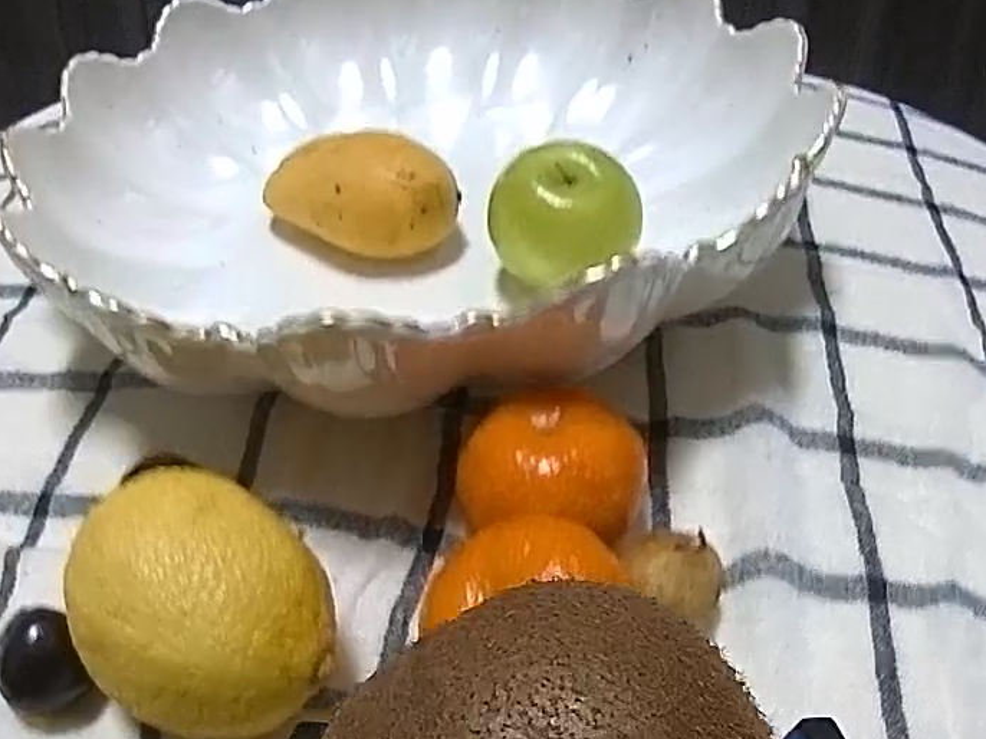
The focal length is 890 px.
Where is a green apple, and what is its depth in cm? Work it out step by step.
Pixel: (565, 214)
Endpoints: (492, 242), (634, 181)
Size in pixels = √((634 - 492)² + (242 - 181)²) = 155 px
Actual size ≈ 4.7 cm
Distance = focal length × actual size / size in pixels = 890 × 4.7 / 155 = 27.0 cm
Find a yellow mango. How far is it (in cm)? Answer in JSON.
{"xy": [360, 193], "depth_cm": 26.7}
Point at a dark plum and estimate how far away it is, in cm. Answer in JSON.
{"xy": [43, 660], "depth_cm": 17.4}
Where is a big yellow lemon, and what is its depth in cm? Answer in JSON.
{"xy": [199, 603], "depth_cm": 15.6}
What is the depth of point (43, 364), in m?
0.267
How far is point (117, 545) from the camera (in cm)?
16.0
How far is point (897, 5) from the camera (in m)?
0.708
